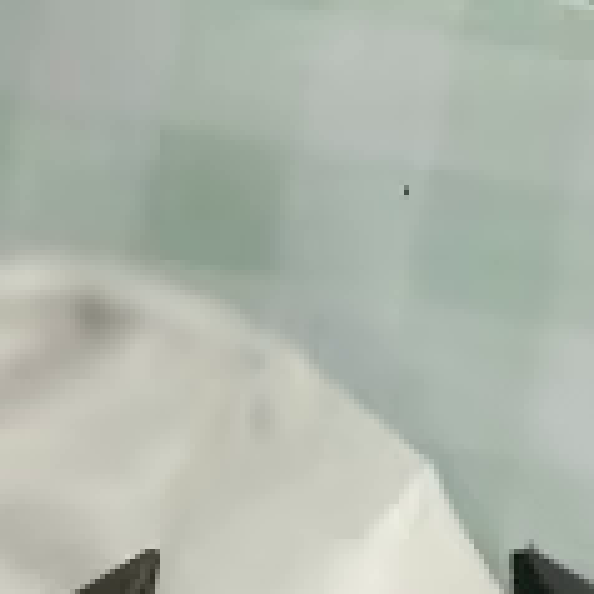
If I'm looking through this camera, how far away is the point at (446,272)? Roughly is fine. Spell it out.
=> thirty-three centimetres
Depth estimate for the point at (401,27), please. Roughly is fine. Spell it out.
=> thirty-four centimetres
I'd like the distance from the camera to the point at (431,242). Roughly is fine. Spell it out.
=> thirty-four centimetres
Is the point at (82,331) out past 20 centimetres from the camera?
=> yep
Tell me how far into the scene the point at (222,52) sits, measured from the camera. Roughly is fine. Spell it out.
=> thirty-four centimetres
